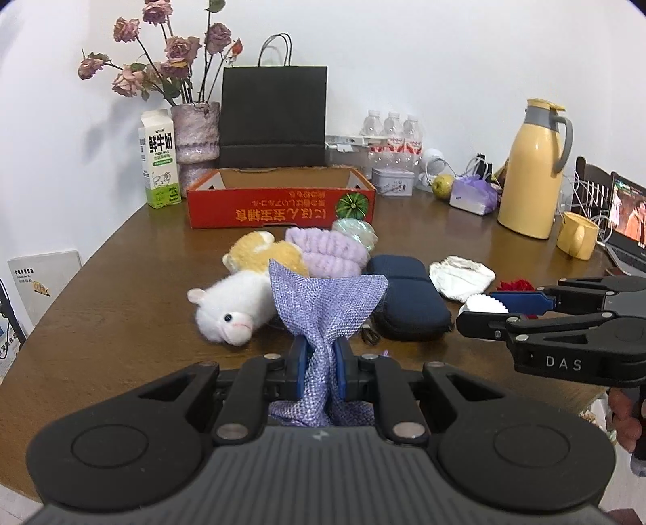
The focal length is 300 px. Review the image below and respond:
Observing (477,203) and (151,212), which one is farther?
(477,203)

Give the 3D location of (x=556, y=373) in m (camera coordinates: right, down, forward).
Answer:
(0.120, 0.053, 0.111)

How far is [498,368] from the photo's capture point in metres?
0.23

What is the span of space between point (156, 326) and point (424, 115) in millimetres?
895

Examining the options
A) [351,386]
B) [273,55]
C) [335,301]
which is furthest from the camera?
[273,55]

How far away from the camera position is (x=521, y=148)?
0.51 m

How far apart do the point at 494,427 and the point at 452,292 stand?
0.30 m

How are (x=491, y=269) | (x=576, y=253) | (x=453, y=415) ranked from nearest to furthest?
(x=453, y=415), (x=491, y=269), (x=576, y=253)

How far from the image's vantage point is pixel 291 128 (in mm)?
661

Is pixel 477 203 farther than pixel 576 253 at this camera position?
Yes

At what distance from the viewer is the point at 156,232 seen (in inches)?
19.46

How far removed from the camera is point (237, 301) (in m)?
0.24

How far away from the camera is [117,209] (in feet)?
2.47

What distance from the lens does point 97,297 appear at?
0.30 meters

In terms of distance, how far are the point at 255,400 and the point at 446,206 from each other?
2.417 ft

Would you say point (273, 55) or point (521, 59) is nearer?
point (273, 55)

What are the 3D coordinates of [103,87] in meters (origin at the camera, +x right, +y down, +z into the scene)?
(-0.623, -0.520, 0.573)

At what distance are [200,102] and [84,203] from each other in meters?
0.51

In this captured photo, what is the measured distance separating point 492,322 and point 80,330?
1.266 feet

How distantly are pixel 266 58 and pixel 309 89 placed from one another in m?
0.19

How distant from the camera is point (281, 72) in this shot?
0.60 metres

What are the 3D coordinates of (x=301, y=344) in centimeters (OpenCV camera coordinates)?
(-0.9, 3.3, 12.8)

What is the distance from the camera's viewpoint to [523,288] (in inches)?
11.49
